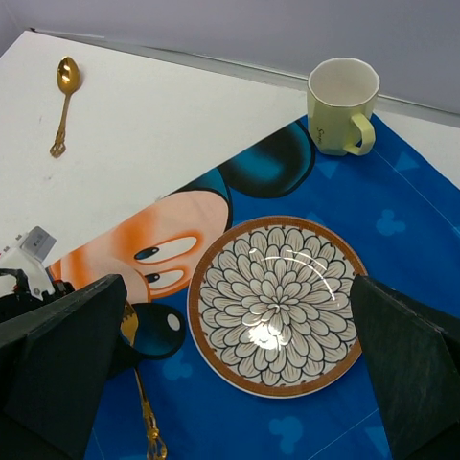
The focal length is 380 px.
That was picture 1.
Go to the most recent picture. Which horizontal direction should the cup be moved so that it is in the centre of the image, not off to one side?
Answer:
left
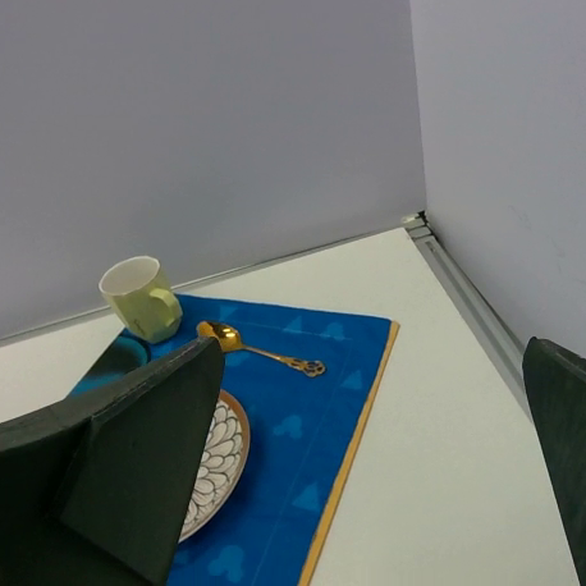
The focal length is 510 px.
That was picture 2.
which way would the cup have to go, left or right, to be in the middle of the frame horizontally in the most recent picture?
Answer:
right
